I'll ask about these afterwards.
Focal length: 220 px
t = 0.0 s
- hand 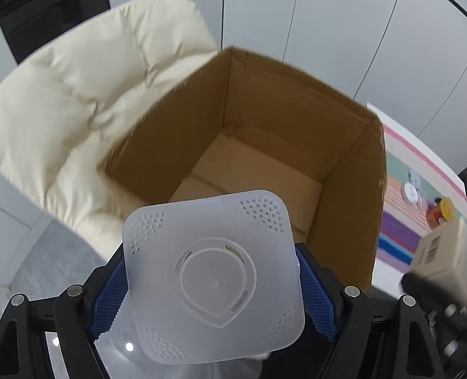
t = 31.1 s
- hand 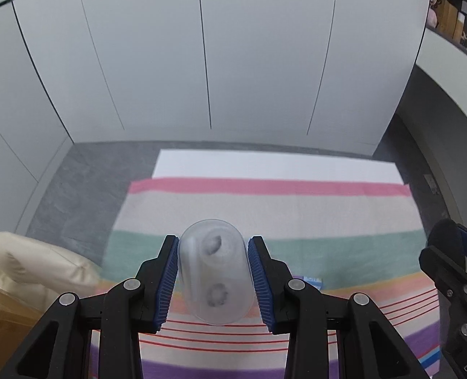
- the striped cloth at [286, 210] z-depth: 35.7 cm
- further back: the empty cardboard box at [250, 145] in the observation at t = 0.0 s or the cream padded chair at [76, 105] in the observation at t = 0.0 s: the empty cardboard box
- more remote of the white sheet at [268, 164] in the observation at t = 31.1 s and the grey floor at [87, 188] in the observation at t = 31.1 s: the grey floor
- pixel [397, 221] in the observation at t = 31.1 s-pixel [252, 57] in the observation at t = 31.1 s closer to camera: pixel [397, 221] in the observation at t = 31.1 s
